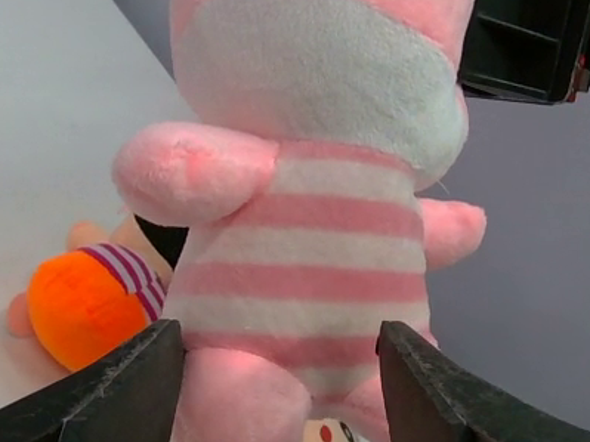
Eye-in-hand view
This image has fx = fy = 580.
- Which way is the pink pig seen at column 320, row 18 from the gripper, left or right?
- My answer: right.
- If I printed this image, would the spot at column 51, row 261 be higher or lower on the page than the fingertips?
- The spot at column 51, row 261 is higher in the image.
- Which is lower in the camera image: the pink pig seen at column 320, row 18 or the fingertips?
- The fingertips are lower in the camera image.
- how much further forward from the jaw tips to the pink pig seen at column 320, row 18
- 5.7 cm forward.
